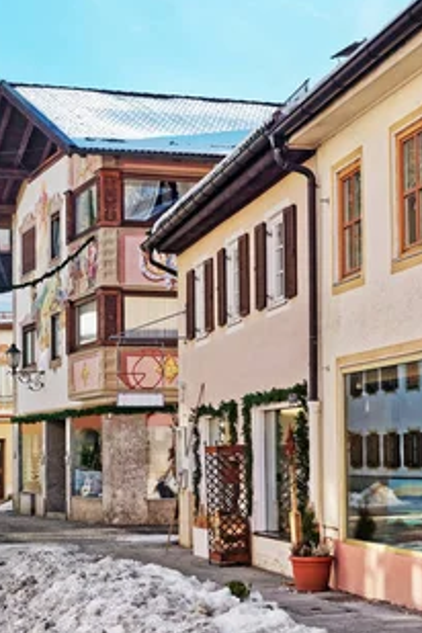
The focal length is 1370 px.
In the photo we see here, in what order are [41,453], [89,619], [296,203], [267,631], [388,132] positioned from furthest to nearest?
[41,453], [296,203], [388,132], [89,619], [267,631]

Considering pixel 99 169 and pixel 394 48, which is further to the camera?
pixel 99 169

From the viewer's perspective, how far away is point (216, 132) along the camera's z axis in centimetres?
3390

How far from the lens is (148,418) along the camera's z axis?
32208 mm

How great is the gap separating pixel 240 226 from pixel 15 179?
66.1ft

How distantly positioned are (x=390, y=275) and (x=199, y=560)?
27.0ft

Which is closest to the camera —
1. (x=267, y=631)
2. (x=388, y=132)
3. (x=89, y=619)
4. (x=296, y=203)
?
(x=267, y=631)

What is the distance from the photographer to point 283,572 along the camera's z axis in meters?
18.8

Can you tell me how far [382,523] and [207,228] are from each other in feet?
30.0

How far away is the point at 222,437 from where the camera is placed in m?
22.6

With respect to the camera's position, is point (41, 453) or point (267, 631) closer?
point (267, 631)

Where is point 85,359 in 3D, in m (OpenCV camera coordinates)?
(-3.04, 1.04, 33.03)

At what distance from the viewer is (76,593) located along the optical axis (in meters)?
14.1

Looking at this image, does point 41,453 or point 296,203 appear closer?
point 296,203

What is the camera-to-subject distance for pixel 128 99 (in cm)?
3742

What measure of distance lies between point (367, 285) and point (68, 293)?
19.5m

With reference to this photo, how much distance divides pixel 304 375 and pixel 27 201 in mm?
22906

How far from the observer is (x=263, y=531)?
20.3m

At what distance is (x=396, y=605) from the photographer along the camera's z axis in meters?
14.5

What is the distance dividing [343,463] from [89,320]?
57.2 ft

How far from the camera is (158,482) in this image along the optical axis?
32.4 metres

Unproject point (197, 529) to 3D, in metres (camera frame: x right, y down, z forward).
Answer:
(-0.22, 3.58, 22.97)

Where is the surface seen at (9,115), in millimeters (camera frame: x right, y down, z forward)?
(-5630, -5600, 38238)
